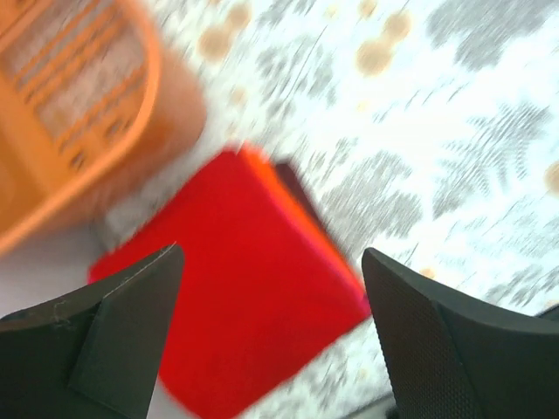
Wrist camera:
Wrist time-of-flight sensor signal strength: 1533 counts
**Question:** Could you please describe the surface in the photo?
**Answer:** It is a pale surface with a printed pattern of grey leaf-like shapes and tan dots.

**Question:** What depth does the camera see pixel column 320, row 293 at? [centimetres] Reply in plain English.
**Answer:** Its depth is about 33.2 centimeters.

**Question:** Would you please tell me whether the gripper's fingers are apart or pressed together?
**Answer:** The gripper's two fingers are apart, with a gap between them.

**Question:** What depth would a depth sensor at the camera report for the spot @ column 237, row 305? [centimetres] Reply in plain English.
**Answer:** Its depth is about 34.4 centimeters.

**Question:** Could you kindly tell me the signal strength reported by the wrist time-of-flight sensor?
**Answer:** 1533 counts.

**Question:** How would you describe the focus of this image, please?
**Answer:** Soft and blurry.

